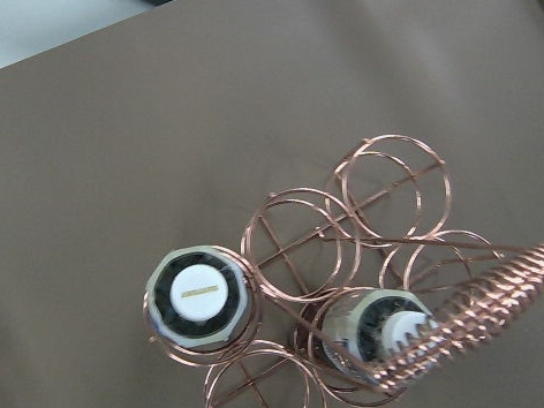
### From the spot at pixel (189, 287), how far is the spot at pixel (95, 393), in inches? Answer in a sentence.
Measured in 3D, the distance from the spot at pixel (189, 287) to the spot at pixel (95, 393) is 8.4 inches.

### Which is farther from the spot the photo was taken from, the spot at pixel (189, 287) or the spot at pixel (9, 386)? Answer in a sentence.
Measured from the camera, the farther of the spot at pixel (189, 287) and the spot at pixel (9, 386) is the spot at pixel (9, 386).

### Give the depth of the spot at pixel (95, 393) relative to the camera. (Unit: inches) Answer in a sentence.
The distance from the camera to the spot at pixel (95, 393) is 18.4 inches.

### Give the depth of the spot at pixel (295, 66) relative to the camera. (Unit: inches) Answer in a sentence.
Measured from the camera, the spot at pixel (295, 66) is 21.6 inches away.

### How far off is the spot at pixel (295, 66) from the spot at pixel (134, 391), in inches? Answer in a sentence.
The estimated distance from the spot at pixel (295, 66) to the spot at pixel (134, 391) is 13.7 inches.

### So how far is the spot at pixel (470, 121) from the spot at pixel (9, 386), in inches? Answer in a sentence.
The segment joining the spot at pixel (470, 121) and the spot at pixel (9, 386) has a length of 20.0 inches.

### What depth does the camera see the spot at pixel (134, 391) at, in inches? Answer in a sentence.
The spot at pixel (134, 391) appears at a camera distance of 18.6 inches.

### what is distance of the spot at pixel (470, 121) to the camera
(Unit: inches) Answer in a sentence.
From the look of it, the spot at pixel (470, 121) is 22.3 inches from the camera.

